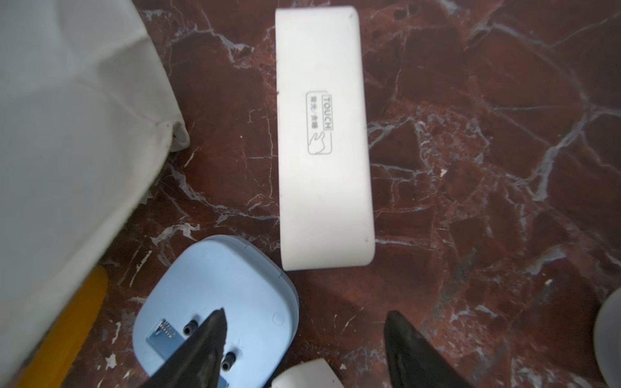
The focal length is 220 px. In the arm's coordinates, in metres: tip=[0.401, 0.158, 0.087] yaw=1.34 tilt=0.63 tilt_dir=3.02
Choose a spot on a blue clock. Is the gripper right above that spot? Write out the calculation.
Blue clock: at (215, 294)
Where the gripper would land: (311, 281)
Error right in the image ≈ -0.057 m
Error up in the image ≈ -0.001 m
Image right, in the arm's axes = (cos(yaw), sin(yaw)) = (cos(1.34), sin(1.34)) = (0.229, 0.973)
Image up, in the arm's axes = (-sin(yaw), cos(yaw)) = (-0.973, 0.229)
Move = error right × image right + error up × image up = -0.057 × (0.229, 0.973) + (-0.001) × (-0.973, 0.229) = (-0.012, -0.056) m
Goal = tip + move = (0.401, 0.158) + (-0.012, -0.056) = (0.389, 0.102) m
Distance to move = √((-0.012)² + (-0.056)²) = 0.057 m
Lined up (within 0.02 m)? 0.057 ≥ 0.02, so no
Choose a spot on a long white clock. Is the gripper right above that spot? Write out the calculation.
Long white clock: at (324, 140)
Where the gripper would land: (311, 281)
Error right in the image ≈ 0.010 m
Error up in the image ≈ 0.077 m
Image right, in the arm's axes = (cos(yaw), sin(yaw)) = (cos(1.34), sin(1.34)) = (0.229, 0.973)
Image up, in the arm's axes = (-sin(yaw), cos(yaw)) = (-0.973, 0.229)
Move = error right × image right + error up × image up = 0.010 × (0.229, 0.973) + 0.077 × (-0.973, 0.229) = (-0.073, 0.027) m
Goal = tip + move = (0.401, 0.158) + (-0.073, 0.027) = (0.328, 0.185) m
Distance to move = √((-0.073)² + 0.027²) = 0.078 m
Lined up (within 0.02 m)? 0.078 ≥ 0.02, so no
